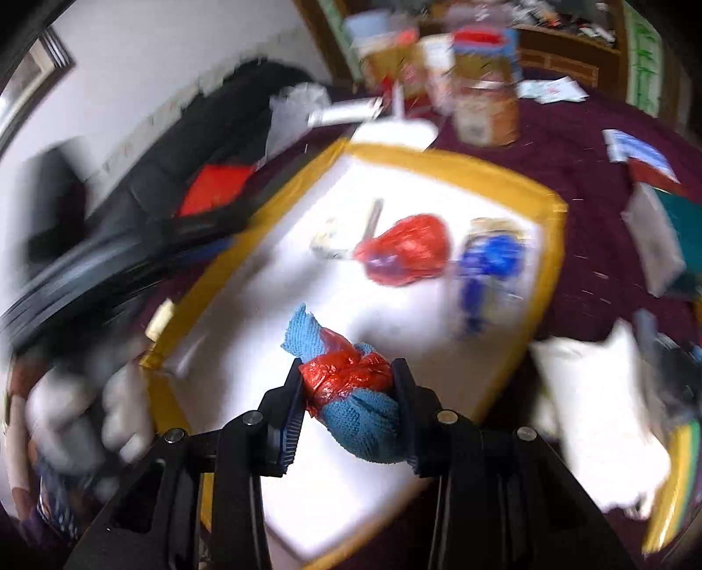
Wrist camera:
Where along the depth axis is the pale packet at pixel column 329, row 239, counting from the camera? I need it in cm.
Roughly 23.3 cm.

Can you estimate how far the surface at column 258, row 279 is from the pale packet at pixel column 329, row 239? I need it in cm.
Close to 7.7 cm.

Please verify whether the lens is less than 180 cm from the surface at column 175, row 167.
Yes.

